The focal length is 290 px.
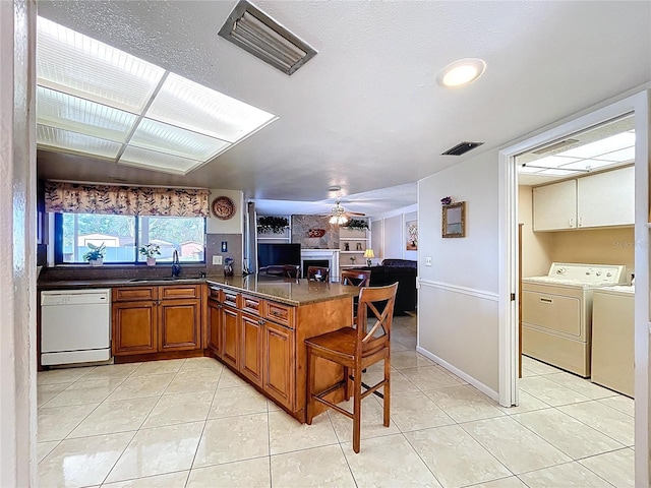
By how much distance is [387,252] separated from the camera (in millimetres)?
8461

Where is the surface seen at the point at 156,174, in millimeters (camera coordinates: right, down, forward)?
(-1922, -791, 3254)

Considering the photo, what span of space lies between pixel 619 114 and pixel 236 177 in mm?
3233

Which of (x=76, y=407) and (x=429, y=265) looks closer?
(x=76, y=407)

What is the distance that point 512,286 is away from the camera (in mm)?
2355

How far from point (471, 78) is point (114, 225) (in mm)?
4272

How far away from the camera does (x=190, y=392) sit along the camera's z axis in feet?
8.43

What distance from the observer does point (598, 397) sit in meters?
2.49

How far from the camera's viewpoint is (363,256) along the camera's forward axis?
30.8ft

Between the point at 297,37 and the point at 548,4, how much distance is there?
886 mm

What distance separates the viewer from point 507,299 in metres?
2.36

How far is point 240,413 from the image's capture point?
2.25 metres

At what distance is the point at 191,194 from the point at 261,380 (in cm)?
267

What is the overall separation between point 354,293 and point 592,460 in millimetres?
1811

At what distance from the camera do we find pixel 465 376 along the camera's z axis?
279cm

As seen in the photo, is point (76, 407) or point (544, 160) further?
point (544, 160)

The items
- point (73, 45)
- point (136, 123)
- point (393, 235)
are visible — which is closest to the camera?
point (73, 45)

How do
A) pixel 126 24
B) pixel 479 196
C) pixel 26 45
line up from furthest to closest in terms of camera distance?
pixel 479 196, pixel 126 24, pixel 26 45

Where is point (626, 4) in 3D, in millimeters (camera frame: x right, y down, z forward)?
(1049, -836, 1001)

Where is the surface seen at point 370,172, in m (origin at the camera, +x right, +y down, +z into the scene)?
(0.50, -0.79, 3.15)

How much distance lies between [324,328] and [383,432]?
2.69 ft

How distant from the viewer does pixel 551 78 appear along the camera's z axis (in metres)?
1.43
